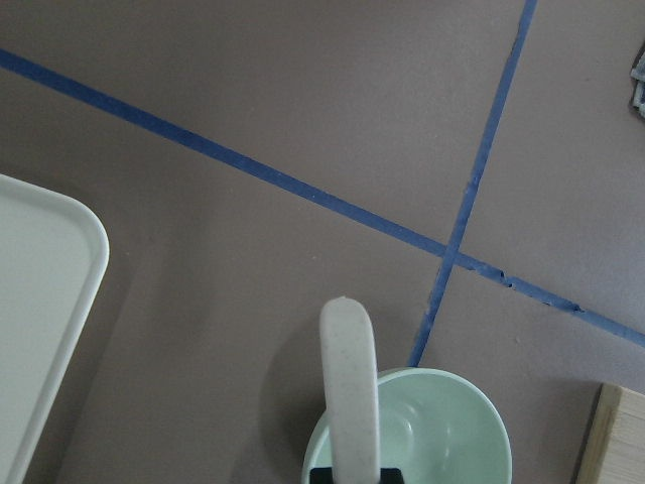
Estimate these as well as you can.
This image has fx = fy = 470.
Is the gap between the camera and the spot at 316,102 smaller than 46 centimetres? Yes
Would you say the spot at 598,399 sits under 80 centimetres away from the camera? Yes
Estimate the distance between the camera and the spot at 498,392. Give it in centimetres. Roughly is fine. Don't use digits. Thirty-six centimetres
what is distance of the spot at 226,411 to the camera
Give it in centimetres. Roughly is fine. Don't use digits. Thirty centimetres
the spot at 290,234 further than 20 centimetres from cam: Yes
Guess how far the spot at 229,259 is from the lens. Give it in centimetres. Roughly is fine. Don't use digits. Thirty centimetres
